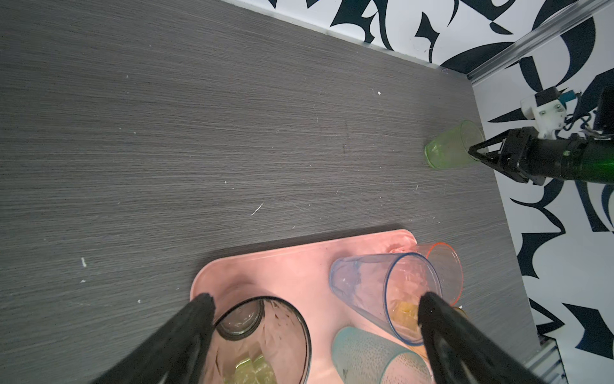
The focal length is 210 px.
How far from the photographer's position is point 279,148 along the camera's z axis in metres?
0.348

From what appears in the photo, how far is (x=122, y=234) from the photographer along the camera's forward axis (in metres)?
0.244

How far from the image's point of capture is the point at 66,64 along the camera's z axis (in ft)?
0.835

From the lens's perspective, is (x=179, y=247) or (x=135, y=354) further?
(x=179, y=247)

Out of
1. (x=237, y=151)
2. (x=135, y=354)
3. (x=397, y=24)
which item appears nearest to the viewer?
(x=135, y=354)

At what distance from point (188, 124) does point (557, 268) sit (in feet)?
2.913

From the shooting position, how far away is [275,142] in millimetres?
347

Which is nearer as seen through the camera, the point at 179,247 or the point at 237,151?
the point at 179,247

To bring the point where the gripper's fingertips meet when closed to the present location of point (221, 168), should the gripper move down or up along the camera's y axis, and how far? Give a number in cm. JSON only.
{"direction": "up", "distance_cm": 7.1}

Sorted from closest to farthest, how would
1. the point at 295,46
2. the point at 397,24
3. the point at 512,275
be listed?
1. the point at 295,46
2. the point at 397,24
3. the point at 512,275

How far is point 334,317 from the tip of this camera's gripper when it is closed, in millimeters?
272

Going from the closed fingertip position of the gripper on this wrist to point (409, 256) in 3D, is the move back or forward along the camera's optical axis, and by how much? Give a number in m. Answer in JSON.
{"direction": "forward", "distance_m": 0.139}

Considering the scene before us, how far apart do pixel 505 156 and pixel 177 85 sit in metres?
0.527

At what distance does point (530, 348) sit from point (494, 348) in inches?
28.14

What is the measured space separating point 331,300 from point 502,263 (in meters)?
0.489

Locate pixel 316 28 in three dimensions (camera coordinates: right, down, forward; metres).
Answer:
(0.003, -0.304, 0.449)

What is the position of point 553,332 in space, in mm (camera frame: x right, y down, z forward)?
(626, 368, 563)

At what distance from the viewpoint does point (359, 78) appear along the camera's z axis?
1.514 feet

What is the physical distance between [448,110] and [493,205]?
26.5 centimetres

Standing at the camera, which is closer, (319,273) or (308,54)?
(319,273)

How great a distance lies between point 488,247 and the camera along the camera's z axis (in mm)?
524

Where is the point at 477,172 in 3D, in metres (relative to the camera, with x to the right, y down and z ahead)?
(0.434, -0.027, 0.574)

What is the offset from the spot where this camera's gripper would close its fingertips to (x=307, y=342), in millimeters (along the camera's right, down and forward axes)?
(-5, 66, 74)

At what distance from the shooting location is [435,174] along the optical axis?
0.500 m

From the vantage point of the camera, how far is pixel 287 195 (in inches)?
13.26

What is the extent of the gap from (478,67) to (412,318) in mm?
759

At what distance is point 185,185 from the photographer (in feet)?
0.921
